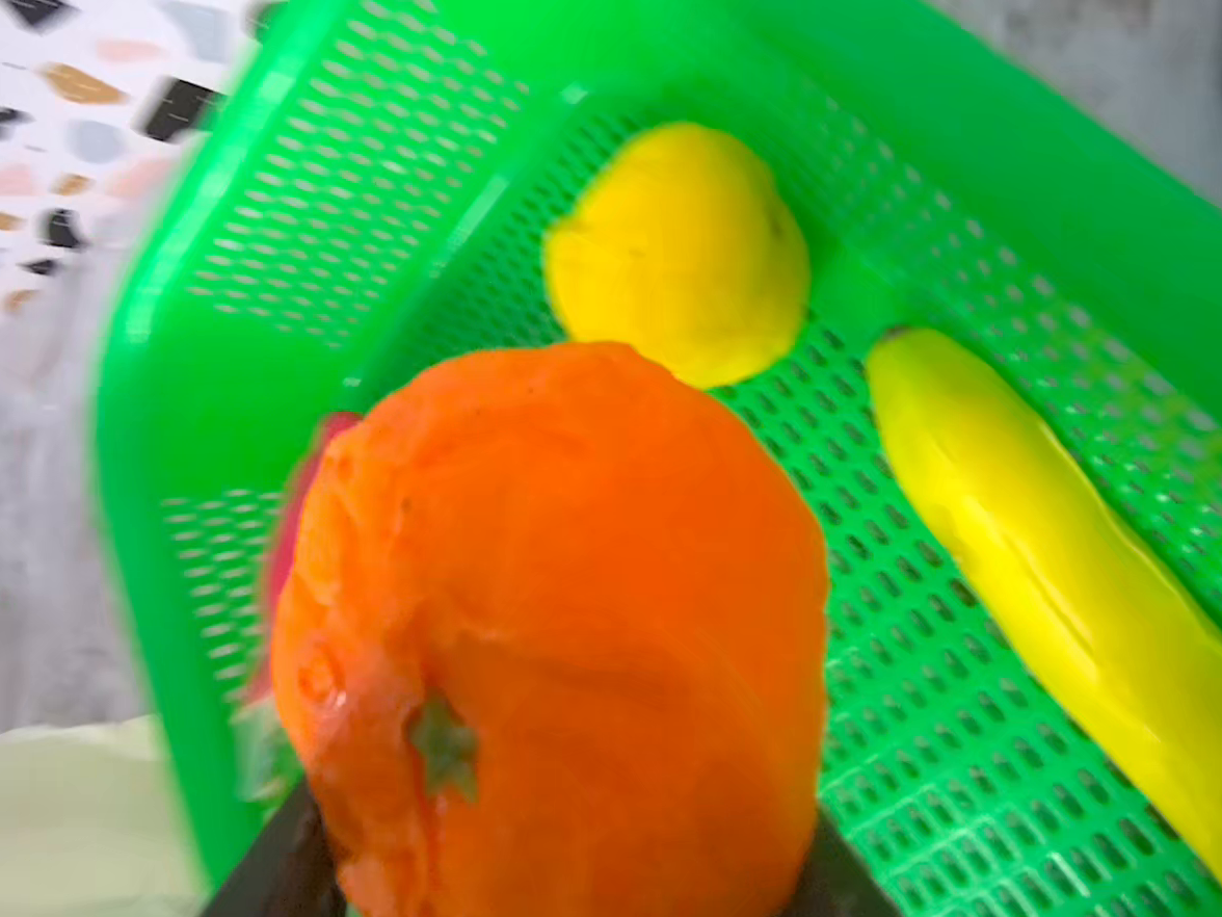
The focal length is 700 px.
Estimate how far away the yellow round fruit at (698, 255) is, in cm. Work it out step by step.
Actual size ≈ 6.7 cm
Endpoints: (576, 208), (807, 298)
Size in pixels = sqrt((807 - 576)^2 + (298 - 208)^2) = 248 px
Depth = focal length * actual size / size in pixels = 700 * 6.7 / 248 = 18.9 cm
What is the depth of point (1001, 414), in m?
0.159
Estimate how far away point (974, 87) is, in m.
0.113
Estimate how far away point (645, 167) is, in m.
0.183
